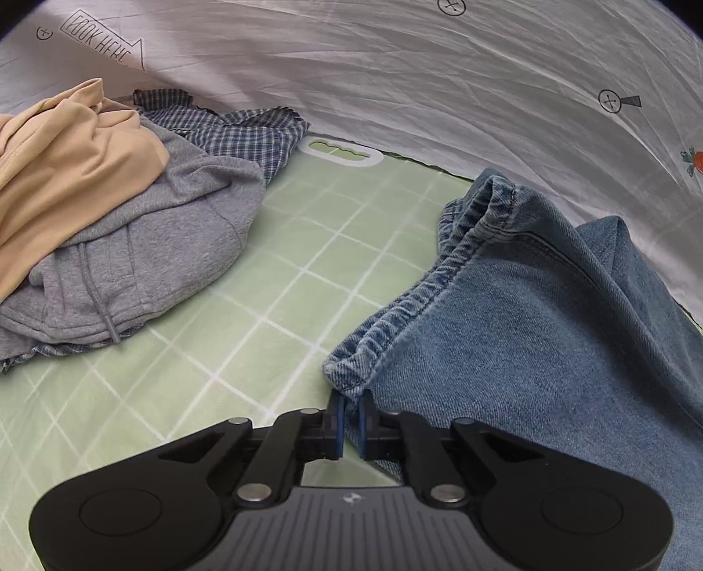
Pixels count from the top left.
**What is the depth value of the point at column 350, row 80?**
approx. 29.6 centimetres

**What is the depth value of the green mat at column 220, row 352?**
approx. 17.9 centimetres

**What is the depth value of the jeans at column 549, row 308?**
approx. 18.2 centimetres

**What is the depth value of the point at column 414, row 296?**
approx. 19.1 centimetres

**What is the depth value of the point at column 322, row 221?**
approx. 24.9 centimetres

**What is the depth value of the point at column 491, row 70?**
approx. 23.9 centimetres

